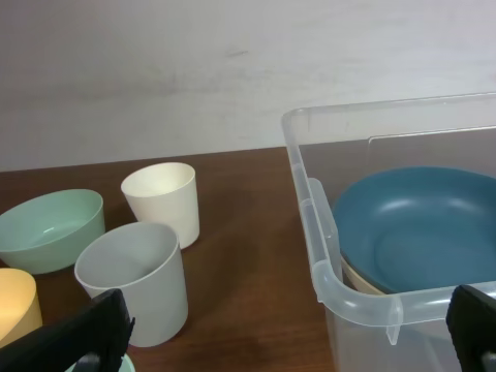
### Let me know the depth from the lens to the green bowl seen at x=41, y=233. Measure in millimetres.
It's about 414 millimeters away.

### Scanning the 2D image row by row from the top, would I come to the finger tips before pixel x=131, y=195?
No.

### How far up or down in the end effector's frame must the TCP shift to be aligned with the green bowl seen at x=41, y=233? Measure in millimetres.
Shift 162 millimeters down.

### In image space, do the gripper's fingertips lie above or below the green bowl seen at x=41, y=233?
In the shot, the gripper's fingertips are below the green bowl seen at x=41, y=233.

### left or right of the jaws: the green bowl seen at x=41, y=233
Left, I think.

